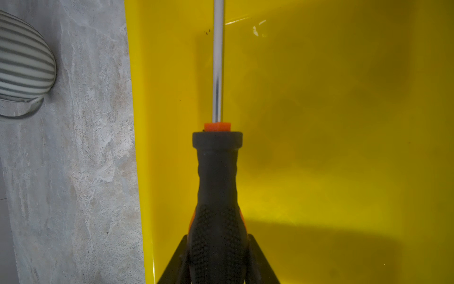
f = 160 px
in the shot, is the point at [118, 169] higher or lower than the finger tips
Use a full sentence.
In the shot, the point at [118, 169] appears higher than the finger tips.
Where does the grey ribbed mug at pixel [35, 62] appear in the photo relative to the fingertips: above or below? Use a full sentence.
The grey ribbed mug at pixel [35, 62] appears above the fingertips in the photo.
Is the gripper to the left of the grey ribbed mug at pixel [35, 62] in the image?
no
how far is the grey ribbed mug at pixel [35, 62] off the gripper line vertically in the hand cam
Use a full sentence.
In the wrist view, the vertical jog that puts the tool tip in line with the grey ribbed mug at pixel [35, 62] is 9.1 centimeters up.
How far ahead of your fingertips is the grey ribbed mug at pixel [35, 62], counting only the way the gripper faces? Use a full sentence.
In the pointing direction, the distance still to close between the jaws and the grey ribbed mug at pixel [35, 62] is 19.2 centimeters.
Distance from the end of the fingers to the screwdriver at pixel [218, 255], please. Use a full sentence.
The straight-line distance between the gripper tips and the screwdriver at pixel [218, 255] is 2.6 centimeters.
